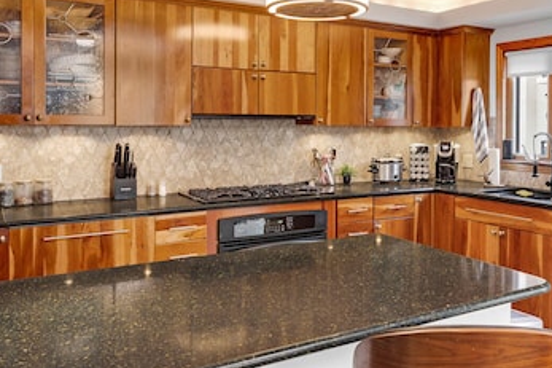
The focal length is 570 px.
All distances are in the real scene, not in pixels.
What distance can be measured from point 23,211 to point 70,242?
15.8 inches

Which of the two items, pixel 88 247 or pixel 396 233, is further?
pixel 396 233

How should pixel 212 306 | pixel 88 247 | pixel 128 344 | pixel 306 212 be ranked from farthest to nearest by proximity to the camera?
1. pixel 306 212
2. pixel 88 247
3. pixel 212 306
4. pixel 128 344

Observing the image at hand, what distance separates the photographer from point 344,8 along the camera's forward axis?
2.66 m

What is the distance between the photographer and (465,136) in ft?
16.2

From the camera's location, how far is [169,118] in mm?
3802

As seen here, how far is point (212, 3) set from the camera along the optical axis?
12.6 feet

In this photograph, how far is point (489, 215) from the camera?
390 cm

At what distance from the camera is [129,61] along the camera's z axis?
12.0ft

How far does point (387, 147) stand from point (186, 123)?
1.94m

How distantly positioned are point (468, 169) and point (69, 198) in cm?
322

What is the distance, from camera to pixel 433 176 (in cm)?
505

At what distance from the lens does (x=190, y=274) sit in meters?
1.89

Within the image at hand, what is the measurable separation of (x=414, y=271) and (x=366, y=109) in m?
2.82

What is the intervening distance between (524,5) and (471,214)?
1578 millimetres

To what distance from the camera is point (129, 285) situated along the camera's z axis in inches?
70.6

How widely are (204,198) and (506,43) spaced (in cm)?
283

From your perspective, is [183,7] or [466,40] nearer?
[183,7]

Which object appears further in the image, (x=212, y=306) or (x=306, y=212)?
(x=306, y=212)

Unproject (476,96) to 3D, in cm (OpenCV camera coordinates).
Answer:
(168, -73, 458)

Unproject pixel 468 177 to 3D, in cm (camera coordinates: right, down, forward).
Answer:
(172, -5, 494)

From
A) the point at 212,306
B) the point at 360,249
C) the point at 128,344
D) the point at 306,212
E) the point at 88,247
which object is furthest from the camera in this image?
the point at 306,212

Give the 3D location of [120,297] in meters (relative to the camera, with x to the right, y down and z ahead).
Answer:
(-0.43, 0.31, 1.68)
